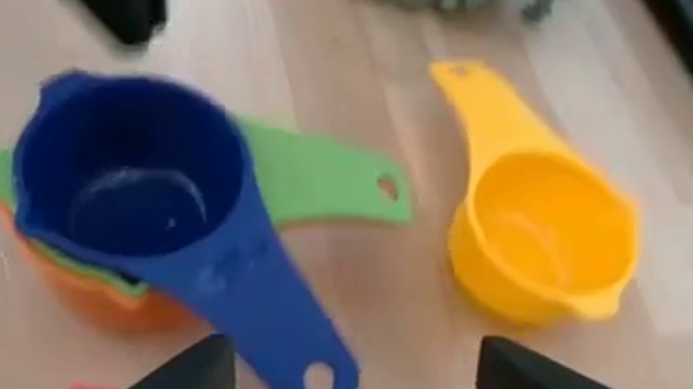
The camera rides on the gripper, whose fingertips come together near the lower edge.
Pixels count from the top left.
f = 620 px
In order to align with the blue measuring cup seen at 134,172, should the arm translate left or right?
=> left
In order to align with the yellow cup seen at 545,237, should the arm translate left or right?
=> right
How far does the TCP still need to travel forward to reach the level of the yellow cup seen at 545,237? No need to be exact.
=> 172 mm
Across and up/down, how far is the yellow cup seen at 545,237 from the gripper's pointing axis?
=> 101 mm to the right, 32 mm down
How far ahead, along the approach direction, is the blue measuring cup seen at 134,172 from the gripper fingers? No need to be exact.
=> 138 mm
